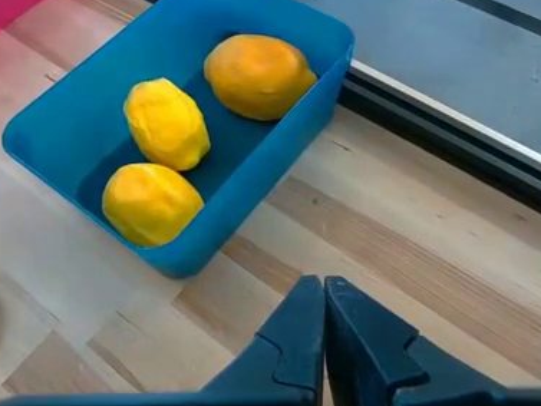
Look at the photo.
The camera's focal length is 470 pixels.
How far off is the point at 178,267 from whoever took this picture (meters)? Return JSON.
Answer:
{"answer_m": 0.252}
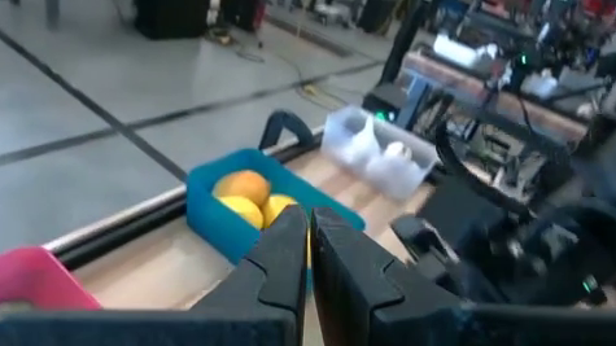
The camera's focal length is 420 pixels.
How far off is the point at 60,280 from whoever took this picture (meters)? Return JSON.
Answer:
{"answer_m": 0.306}
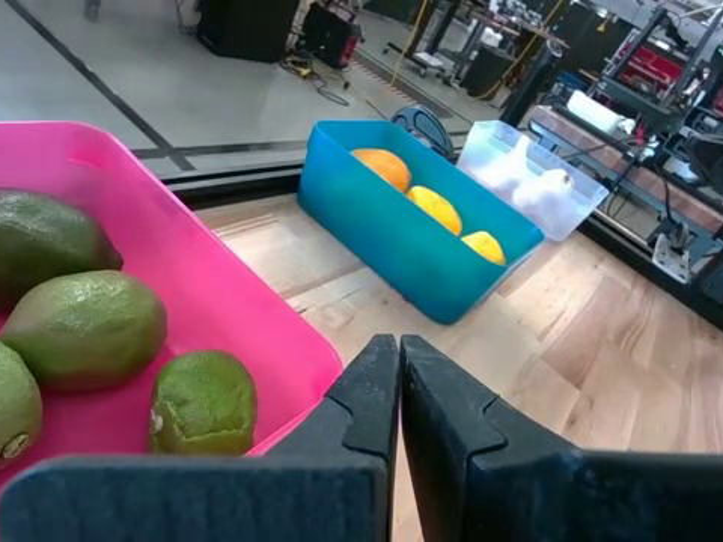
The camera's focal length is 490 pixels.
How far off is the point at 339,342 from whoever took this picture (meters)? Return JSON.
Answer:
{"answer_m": 0.297}
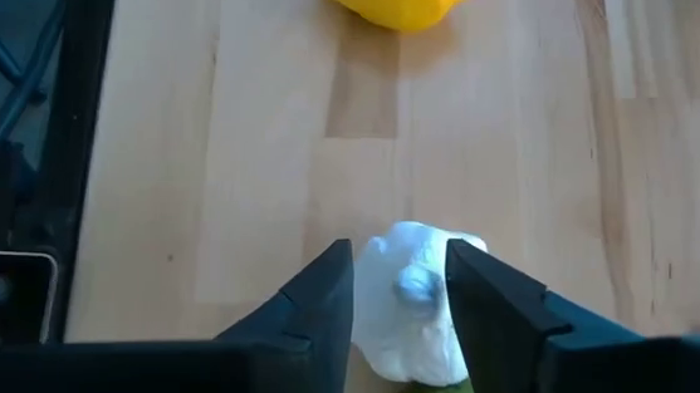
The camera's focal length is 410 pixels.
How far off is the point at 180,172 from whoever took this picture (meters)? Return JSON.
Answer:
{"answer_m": 0.173}
